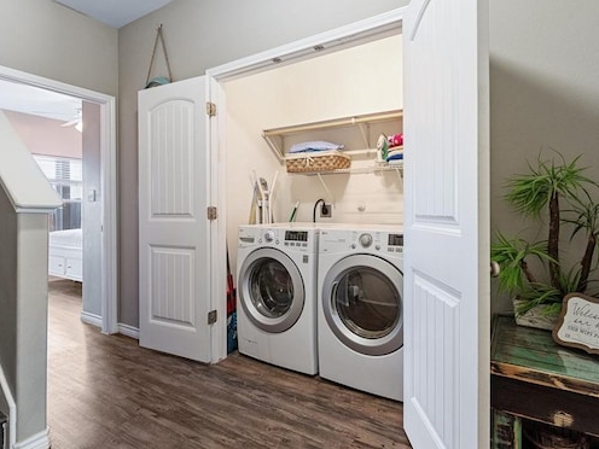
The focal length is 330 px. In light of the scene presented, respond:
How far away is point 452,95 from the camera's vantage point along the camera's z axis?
101cm

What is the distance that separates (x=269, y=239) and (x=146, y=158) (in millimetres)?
1203

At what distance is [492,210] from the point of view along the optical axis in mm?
1460

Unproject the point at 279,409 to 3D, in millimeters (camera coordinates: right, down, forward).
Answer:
(-100, 984, 1772)

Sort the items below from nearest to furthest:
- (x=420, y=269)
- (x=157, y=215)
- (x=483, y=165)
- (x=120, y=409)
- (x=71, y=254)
(x=483, y=165) < (x=420, y=269) < (x=120, y=409) < (x=157, y=215) < (x=71, y=254)

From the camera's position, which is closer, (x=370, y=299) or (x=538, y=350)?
(x=538, y=350)

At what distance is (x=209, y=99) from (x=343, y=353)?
74.0 inches

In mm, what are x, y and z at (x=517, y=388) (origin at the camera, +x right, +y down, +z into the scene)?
(653, 488, 961)

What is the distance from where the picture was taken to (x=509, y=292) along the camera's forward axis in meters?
1.39

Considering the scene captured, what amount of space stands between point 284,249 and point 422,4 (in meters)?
1.48

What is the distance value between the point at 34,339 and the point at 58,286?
172 inches

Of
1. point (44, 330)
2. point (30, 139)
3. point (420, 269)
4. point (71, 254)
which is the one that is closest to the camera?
point (420, 269)

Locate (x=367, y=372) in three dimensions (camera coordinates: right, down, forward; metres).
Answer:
(0.39, 0.83, 1.86)

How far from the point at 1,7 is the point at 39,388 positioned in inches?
99.4

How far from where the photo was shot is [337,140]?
294cm

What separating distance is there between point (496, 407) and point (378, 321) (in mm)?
919

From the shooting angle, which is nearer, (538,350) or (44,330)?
(538,350)

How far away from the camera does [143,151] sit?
2633 mm

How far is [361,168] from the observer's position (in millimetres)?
2803

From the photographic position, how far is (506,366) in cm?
97

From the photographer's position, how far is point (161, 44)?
272cm

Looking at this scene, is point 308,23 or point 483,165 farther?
point 308,23

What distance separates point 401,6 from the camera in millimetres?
1620
